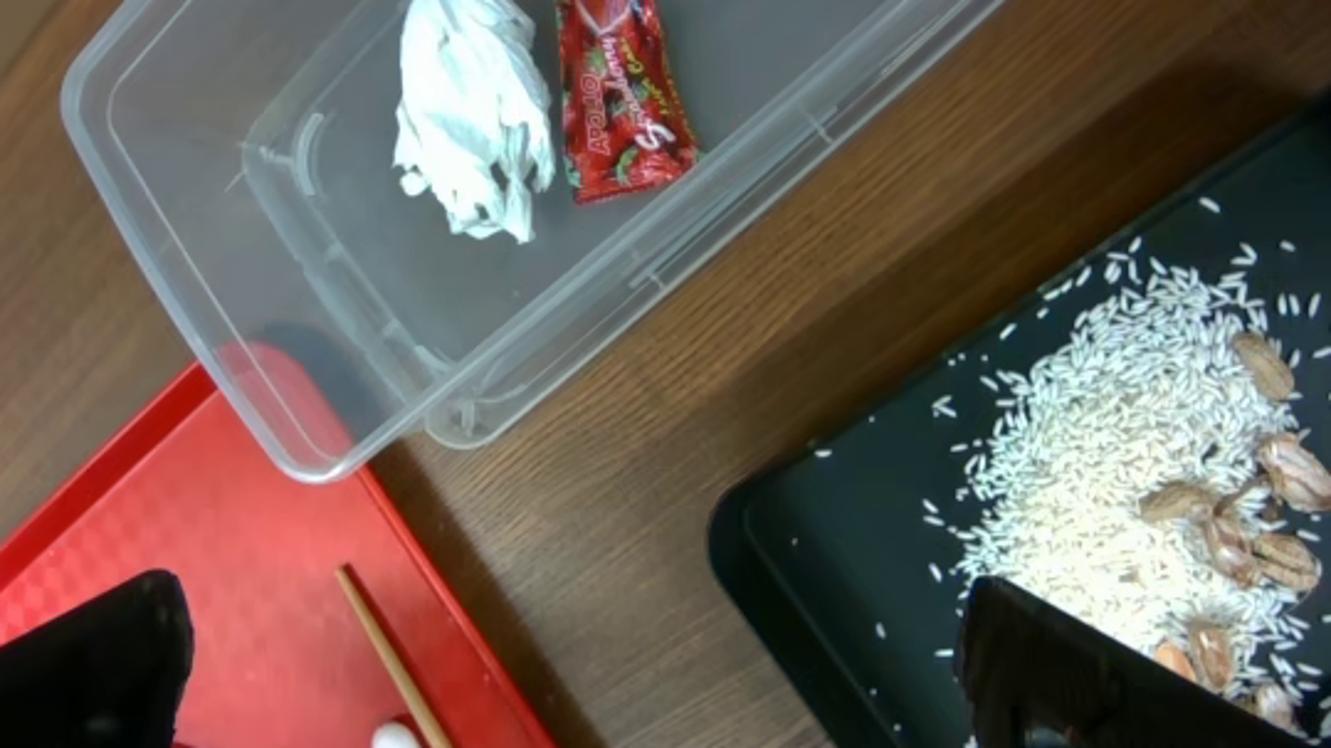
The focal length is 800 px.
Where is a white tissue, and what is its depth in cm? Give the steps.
Location: (472, 97)
Edges: (401, 106), (546, 106)
Span in the image = 546 - 401 = 145 px
True span ≈ 6.0 cm
Distance = focal length * true span / span in the image = 800 * 6.0 / 145 = 33.1 cm
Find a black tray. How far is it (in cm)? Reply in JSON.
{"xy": [823, 541], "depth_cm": 30.6}
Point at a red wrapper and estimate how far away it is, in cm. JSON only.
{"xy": [625, 127], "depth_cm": 30.7}
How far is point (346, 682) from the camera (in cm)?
36.7
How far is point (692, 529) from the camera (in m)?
0.32
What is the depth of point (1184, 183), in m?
0.27
